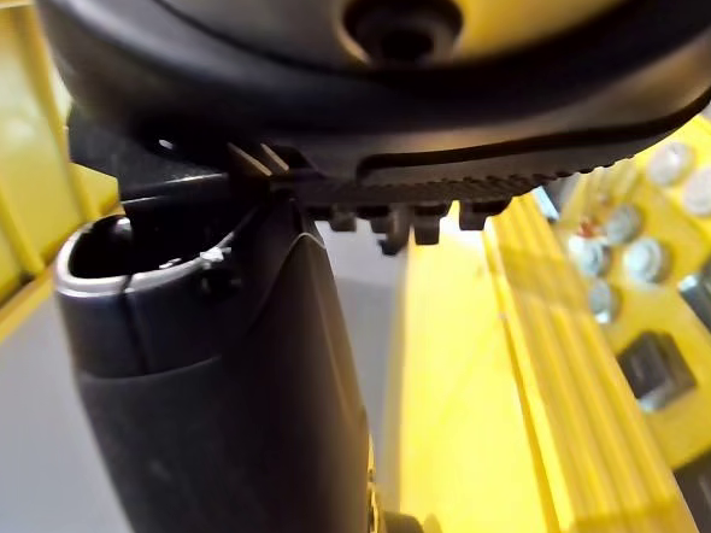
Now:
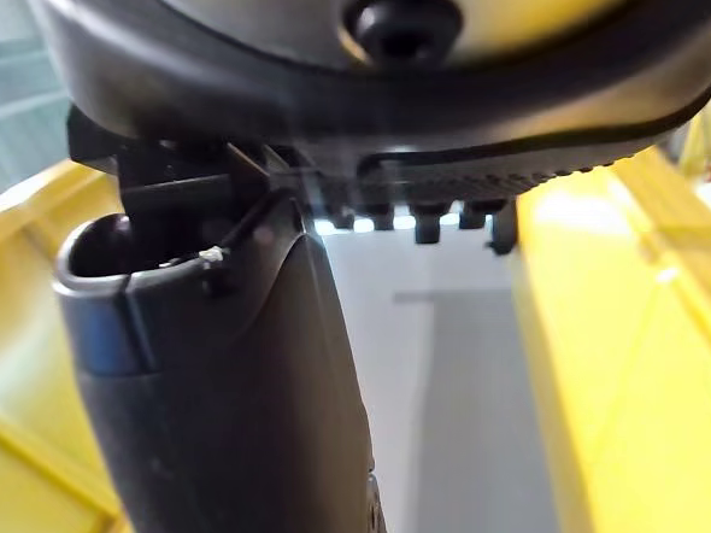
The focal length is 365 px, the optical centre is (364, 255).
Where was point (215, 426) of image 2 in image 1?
on the gripper
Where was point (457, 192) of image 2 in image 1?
on the gripper
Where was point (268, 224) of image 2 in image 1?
on the gripper
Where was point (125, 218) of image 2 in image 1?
on the gripper
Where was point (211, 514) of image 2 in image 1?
on the gripper
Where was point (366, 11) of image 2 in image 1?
moved
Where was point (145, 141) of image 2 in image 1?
on the gripper
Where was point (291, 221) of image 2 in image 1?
on the gripper
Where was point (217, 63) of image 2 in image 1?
moved
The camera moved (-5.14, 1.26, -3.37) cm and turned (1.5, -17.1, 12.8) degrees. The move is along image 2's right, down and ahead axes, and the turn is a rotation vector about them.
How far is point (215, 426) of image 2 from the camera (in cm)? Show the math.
Match in image 1: it moves with the camera, so can't triangulate
Depth by eye ≈ 5.6 cm
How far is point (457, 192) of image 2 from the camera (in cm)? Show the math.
Match in image 1: it moves with the camera, so can't triangulate
Depth by eye ≈ 7.6 cm
